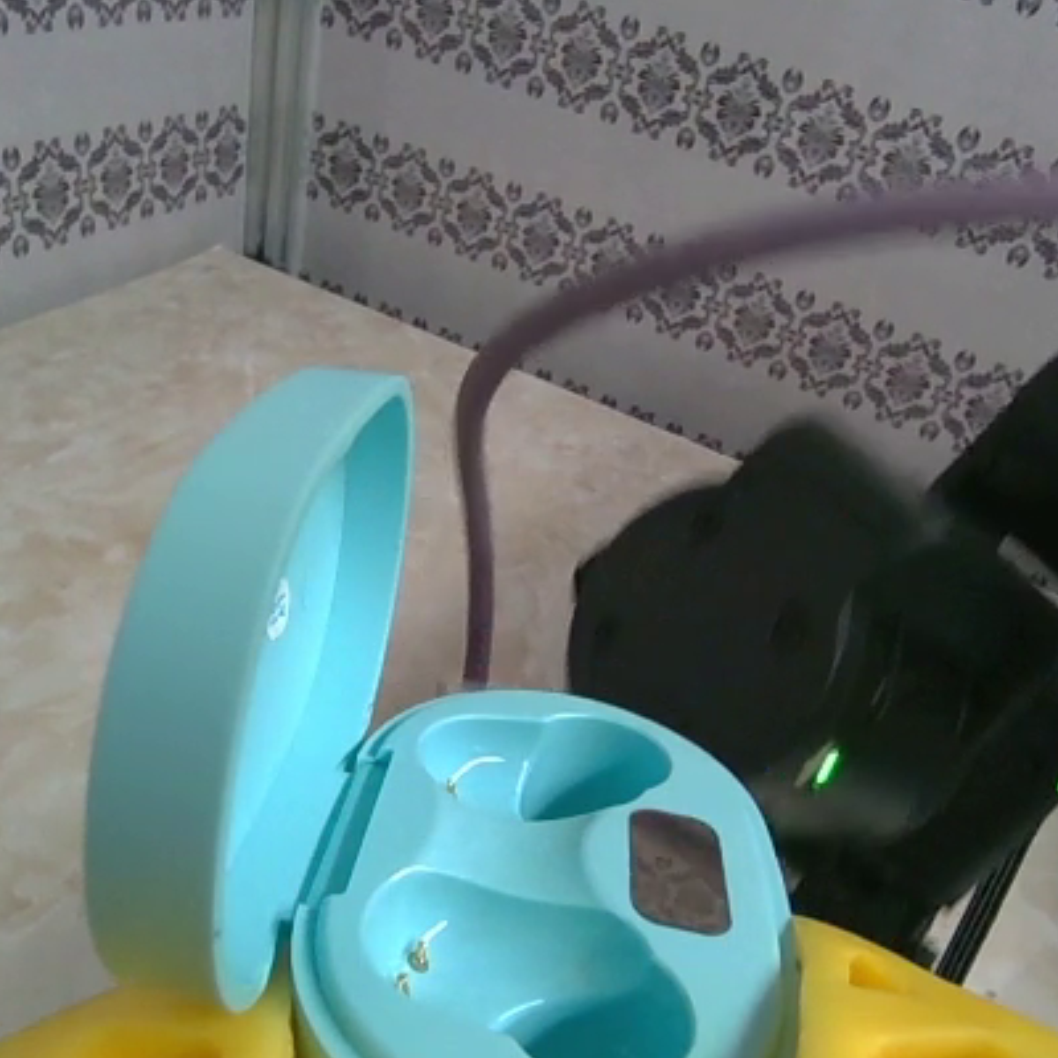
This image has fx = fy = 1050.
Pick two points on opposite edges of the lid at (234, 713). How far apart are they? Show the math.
True size ≈ 4.4 cm
Endpoints: (165, 981), (323, 369)
Apparent size = √((323 - 165)² + (981 - 369)²) = 632 px
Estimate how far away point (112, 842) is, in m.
0.060
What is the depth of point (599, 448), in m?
0.721
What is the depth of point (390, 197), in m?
0.846
